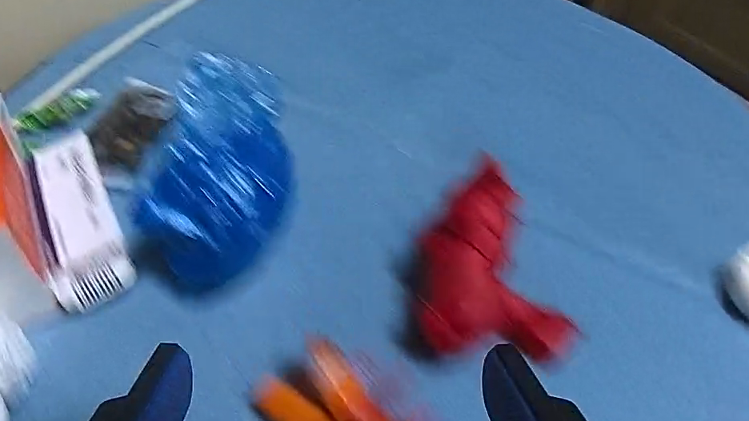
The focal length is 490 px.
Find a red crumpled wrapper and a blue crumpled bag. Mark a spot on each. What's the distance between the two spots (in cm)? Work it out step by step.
Red crumpled wrapper: at (479, 267), depth: about 21.3 cm
Blue crumpled bag: at (219, 179), depth: about 20.6 cm
Gap across the image: about 12.0 cm
Depth gap = 21.3 - 20.6 = 0.7 cm
Total distance = sqrt(gap across the image^2 + depth gap^2) = sqrt(12.0^2 + 0.7^2) = 12.0 cm
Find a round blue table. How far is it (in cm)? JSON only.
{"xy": [615, 171], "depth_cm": 31.7}
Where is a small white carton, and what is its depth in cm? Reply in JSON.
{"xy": [79, 211], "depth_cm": 24.0}
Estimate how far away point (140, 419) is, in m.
0.08
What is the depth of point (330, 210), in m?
0.28
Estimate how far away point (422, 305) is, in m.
0.21
